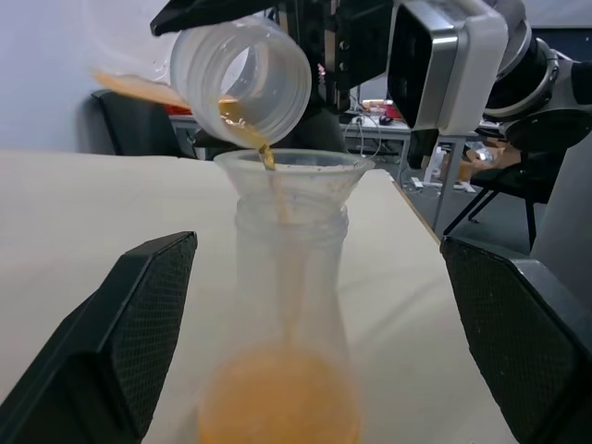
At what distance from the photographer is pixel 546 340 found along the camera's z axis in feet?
0.198

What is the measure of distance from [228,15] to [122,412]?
13.2cm

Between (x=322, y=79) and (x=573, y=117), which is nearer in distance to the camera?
(x=322, y=79)

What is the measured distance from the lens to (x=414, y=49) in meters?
0.133

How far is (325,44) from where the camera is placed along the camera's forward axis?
15.7cm

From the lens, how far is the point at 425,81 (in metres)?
0.128

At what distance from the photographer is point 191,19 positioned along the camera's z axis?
0.430 feet

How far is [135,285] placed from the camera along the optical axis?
65 mm

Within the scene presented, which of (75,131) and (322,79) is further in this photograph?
(75,131)

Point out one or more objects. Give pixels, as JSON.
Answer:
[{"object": "bottle", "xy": [284, 342]}]

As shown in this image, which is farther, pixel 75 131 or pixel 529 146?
pixel 75 131

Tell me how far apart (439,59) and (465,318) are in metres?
0.085

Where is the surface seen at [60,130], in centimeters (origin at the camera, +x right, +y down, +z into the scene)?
(-54.7, -21.6, 83.9)

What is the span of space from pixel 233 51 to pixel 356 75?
54mm

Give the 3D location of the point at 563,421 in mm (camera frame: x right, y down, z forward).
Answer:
(44, 33, 60)

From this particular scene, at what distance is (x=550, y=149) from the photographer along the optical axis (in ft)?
0.955

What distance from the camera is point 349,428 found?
194 mm
